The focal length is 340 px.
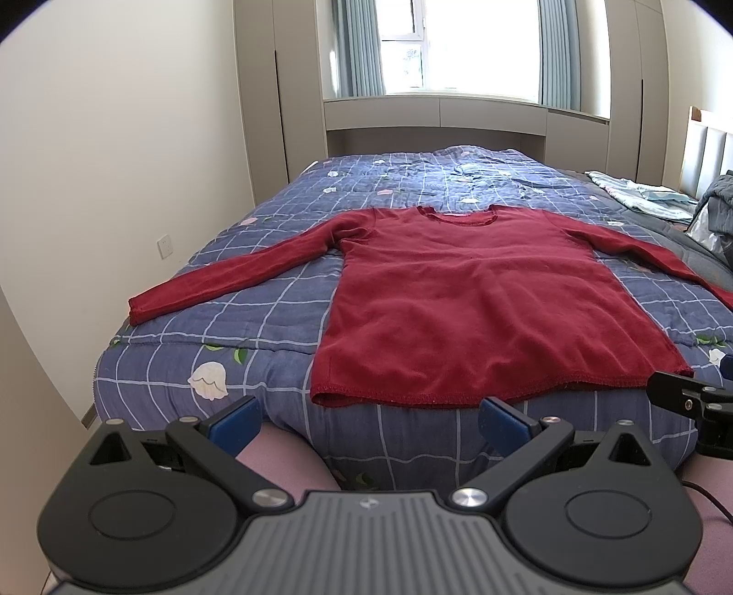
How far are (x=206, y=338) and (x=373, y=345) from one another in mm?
191

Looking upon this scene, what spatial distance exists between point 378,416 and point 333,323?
0.384ft

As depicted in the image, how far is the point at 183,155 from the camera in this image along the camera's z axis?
4.481ft

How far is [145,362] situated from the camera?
0.335 meters

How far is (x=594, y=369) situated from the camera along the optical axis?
249 millimetres

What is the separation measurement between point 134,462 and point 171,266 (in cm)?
160.7

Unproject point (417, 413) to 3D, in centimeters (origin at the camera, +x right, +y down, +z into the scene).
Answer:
(3.9, 8.2, 27.5)

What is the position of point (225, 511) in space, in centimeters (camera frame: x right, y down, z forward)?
(-2.7, 3.7, 5.2)

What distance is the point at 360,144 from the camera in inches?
82.70

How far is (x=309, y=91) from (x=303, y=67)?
173 mm

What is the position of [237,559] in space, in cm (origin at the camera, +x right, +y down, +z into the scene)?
(-2.2, 4.0, 4.2)

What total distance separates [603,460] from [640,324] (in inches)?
13.58

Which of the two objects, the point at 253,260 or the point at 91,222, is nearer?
the point at 253,260

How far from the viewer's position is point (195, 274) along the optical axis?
48.3 cm

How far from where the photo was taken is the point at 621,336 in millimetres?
282

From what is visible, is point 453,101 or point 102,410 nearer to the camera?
point 102,410

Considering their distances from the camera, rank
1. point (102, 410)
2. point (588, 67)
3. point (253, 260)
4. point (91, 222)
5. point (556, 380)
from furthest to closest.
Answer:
point (588, 67) → point (91, 222) → point (253, 260) → point (102, 410) → point (556, 380)

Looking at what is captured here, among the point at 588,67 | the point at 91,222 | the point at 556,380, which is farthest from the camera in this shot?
the point at 588,67

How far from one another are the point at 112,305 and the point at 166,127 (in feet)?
2.812

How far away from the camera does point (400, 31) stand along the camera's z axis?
6.244 ft

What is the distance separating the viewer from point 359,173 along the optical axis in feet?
3.593

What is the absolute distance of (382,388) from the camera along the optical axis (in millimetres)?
277

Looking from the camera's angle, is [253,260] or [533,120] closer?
[253,260]
